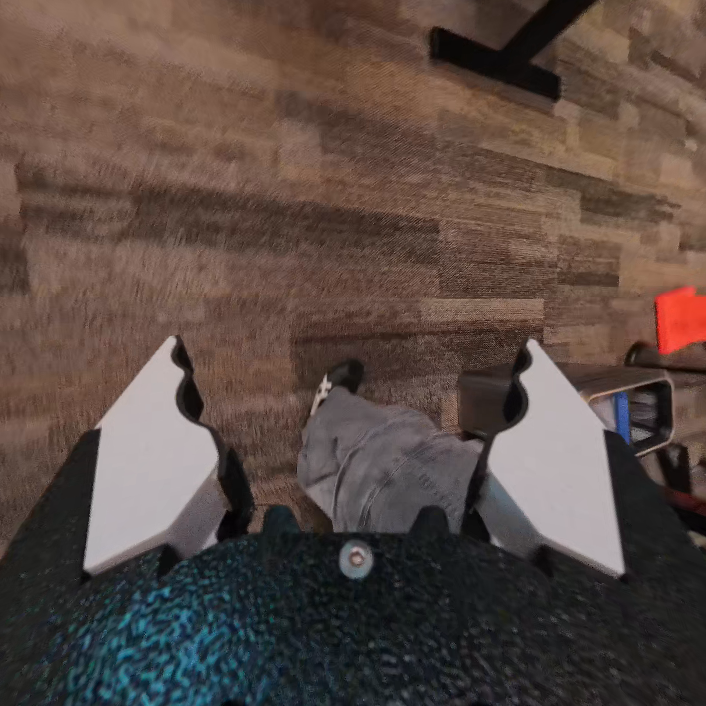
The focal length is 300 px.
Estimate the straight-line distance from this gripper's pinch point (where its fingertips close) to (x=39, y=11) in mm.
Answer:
972

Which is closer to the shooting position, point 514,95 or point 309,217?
point 309,217

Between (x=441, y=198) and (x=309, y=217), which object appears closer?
(x=309, y=217)

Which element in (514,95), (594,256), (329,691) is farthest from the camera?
(594,256)

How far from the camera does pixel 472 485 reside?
7.8cm

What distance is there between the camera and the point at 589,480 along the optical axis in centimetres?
6.6

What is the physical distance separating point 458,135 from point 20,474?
1.44 m

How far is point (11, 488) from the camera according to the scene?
0.60 metres

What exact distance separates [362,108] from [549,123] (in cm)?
78.4

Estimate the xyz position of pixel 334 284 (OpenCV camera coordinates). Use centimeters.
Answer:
(-5.1, -19.2, 83.4)

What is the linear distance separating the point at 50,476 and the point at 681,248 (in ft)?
8.60

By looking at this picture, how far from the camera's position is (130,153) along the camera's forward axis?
638 mm

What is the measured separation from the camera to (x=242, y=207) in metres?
0.73

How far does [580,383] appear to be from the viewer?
0.75m

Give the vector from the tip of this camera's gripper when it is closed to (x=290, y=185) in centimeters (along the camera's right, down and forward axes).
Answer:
(-16.2, -42.1, 61.8)

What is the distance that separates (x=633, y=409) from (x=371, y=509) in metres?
0.96

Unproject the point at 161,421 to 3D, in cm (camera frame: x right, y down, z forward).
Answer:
(-5.2, 1.8, 8.0)

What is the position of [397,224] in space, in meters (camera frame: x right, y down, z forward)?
(0.135, -0.391, 0.898)

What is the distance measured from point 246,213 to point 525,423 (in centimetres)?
81.1

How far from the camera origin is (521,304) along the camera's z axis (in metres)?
1.12

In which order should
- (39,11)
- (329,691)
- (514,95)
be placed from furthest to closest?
(514,95)
(39,11)
(329,691)

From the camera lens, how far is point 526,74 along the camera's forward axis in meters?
1.03

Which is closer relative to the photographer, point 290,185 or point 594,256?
point 290,185

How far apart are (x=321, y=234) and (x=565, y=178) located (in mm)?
1053

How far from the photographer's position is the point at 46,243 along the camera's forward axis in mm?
595

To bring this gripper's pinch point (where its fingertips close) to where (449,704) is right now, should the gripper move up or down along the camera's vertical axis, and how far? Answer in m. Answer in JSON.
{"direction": "down", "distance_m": 0.059}

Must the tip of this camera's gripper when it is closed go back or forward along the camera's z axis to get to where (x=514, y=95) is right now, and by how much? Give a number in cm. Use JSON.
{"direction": "forward", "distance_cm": 88.7}
